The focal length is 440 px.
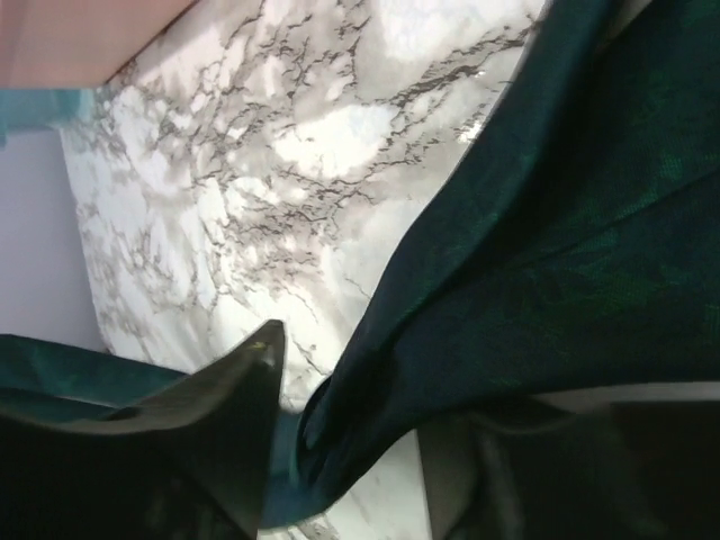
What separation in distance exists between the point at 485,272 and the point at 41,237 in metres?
0.779

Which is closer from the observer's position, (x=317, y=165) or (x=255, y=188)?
(x=317, y=165)

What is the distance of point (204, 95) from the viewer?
245 millimetres

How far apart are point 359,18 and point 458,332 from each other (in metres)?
0.108

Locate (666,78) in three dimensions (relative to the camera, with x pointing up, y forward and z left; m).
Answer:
(0.036, 0.081, -0.057)

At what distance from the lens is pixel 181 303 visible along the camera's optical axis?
0.348 m

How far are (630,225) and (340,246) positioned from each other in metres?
0.109

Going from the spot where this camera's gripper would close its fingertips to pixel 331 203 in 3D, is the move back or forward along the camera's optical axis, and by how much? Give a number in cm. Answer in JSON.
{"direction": "forward", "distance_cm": 2.6}

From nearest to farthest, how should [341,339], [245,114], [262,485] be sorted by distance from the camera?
[262,485] → [341,339] → [245,114]

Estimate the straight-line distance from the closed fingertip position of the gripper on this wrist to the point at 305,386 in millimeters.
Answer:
83

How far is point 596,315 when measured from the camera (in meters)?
0.091

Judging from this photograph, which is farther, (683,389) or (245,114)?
(245,114)

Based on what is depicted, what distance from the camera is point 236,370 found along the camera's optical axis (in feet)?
0.325

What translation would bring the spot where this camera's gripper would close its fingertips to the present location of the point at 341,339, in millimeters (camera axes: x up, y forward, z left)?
(-9, 39, 3)

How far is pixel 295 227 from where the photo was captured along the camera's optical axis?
199 mm

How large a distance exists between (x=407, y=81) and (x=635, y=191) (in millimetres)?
75

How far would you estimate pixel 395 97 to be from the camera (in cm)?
13.9

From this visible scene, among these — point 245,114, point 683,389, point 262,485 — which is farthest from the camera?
point 245,114

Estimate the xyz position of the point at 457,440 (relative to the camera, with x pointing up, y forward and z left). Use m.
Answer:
(-0.028, 0.074, -0.016)

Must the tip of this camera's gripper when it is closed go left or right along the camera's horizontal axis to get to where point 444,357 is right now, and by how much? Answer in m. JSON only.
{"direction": "right", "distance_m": 0.026}

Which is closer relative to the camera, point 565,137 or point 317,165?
point 565,137

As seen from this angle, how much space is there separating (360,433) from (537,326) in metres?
0.063

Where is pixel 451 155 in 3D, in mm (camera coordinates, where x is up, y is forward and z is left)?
(34, 127, -26)

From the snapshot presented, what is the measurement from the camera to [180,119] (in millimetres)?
279

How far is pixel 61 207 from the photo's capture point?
0.685m

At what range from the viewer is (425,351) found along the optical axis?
11.5cm

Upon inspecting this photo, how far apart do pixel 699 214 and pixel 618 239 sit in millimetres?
14
